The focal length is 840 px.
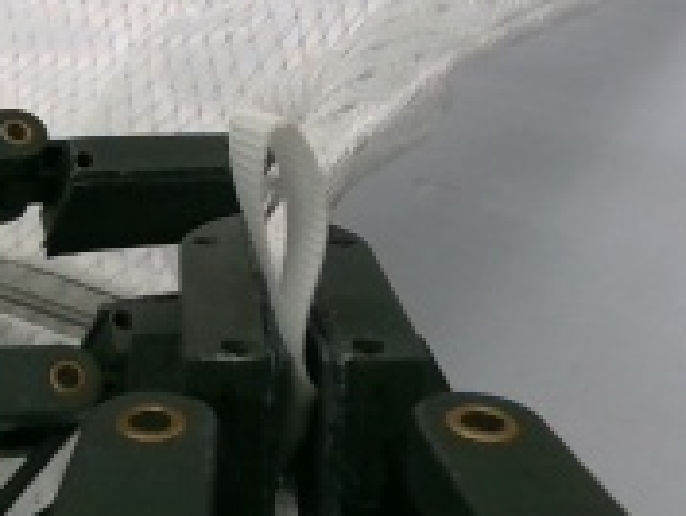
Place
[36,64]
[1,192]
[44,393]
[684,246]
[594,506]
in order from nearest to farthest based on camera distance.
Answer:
1. [594,506]
2. [44,393]
3. [1,192]
4. [684,246]
5. [36,64]

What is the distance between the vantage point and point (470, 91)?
0.217m

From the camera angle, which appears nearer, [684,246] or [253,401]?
[253,401]

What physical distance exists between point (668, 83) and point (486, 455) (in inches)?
6.47

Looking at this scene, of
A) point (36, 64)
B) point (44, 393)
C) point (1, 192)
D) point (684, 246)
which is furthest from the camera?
point (36, 64)

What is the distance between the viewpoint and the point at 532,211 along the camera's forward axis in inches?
7.67

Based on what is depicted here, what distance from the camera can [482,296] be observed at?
0.184m

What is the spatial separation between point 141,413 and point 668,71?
17.8 centimetres

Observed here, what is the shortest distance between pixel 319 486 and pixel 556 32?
0.565 feet

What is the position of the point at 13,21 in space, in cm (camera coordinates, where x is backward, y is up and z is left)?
(-26.2, 7.8, 10.9)

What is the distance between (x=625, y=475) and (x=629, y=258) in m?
0.047

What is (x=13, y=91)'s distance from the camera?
241 millimetres

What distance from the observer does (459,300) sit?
183mm

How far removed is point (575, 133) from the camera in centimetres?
20.5

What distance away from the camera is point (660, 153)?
19.9 centimetres

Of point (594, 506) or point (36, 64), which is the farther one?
point (36, 64)

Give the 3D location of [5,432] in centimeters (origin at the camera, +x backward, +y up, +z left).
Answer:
(-10.3, -2.3, 4.3)

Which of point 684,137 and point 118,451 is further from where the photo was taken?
point 684,137

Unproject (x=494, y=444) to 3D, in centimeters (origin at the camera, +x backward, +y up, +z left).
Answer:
(-7.1, -1.5, -1.2)

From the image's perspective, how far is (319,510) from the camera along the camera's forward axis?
0.083 m

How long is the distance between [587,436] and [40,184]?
10.8 centimetres

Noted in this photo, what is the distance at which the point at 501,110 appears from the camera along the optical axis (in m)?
0.212

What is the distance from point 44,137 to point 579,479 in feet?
0.314
